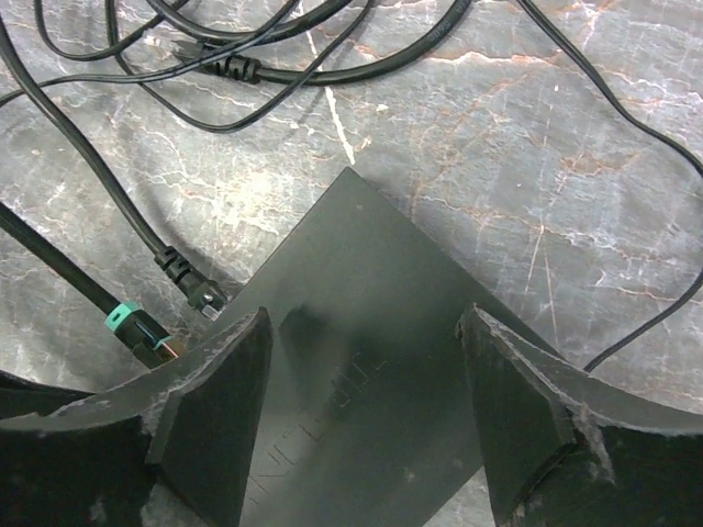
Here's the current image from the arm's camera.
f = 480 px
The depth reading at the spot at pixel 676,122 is 16 centimeters.
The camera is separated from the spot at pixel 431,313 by 15 centimeters.
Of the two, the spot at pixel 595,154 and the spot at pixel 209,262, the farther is the spot at pixel 209,262.
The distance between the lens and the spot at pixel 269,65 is 19 centimeters.
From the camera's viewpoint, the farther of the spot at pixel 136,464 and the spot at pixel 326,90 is the spot at pixel 326,90.
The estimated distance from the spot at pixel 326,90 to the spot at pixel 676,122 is 13 centimeters.
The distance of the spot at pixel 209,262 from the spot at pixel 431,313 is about 10 centimeters.
